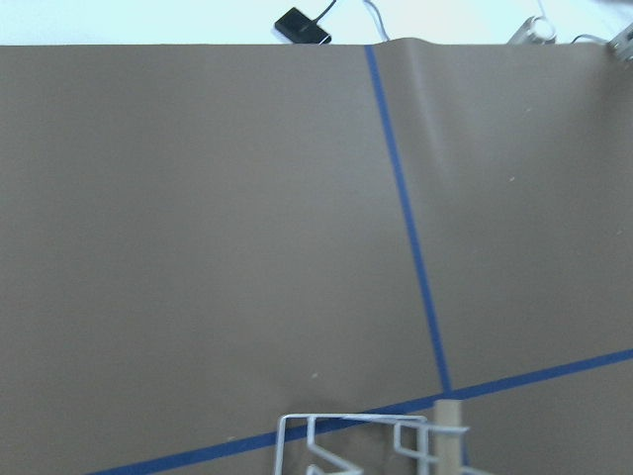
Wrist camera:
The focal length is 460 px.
How much farther the spot at pixel x=606, y=307 is than the spot at pixel x=246, y=449 from the camera: eleven centimetres.
How much farther the spot at pixel x=627, y=121 is than the spot at pixel x=181, y=226 from the camera: sixteen centimetres.
Measured from the camera, the spot at pixel x=29, y=374 is thirty-seven centimetres away.
Seen from the camera, the spot at pixel x=364, y=404 lies at a depth of forty-one centimetres.
Measured in 3D, the distance from the spot at pixel x=29, y=374 to the spot at pixel x=364, y=404 is twenty-eight centimetres.
The camera sees the spot at pixel x=123, y=288 at a depth of forty centimetres.
Between the spot at pixel x=606, y=307 and the spot at pixel x=246, y=449, the distance is forty centimetres.
